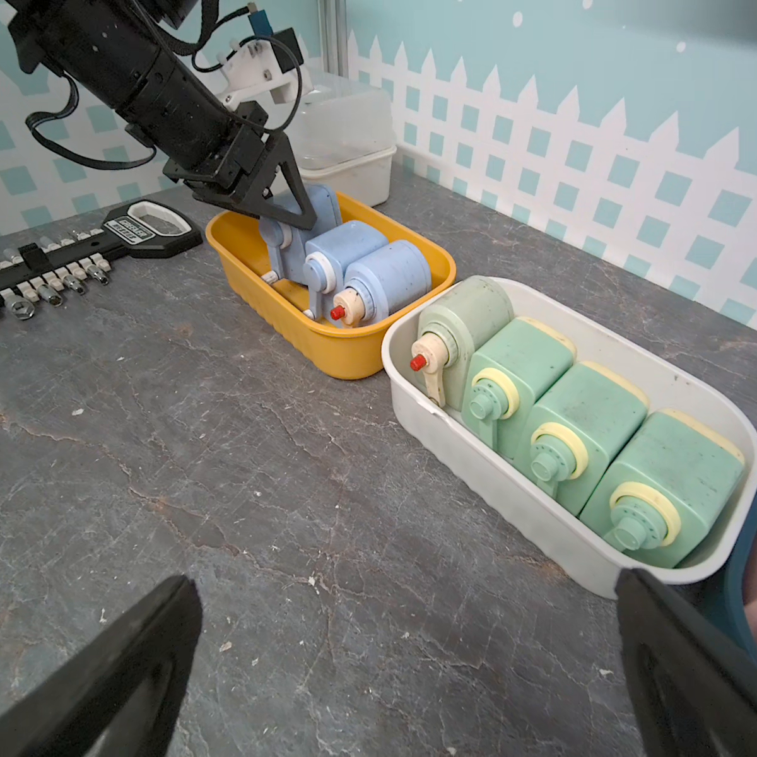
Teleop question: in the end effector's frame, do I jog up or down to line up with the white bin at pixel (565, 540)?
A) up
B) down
B
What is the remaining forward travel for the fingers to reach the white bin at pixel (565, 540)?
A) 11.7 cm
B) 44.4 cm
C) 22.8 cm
A
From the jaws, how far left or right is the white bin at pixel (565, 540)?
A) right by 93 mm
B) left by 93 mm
A
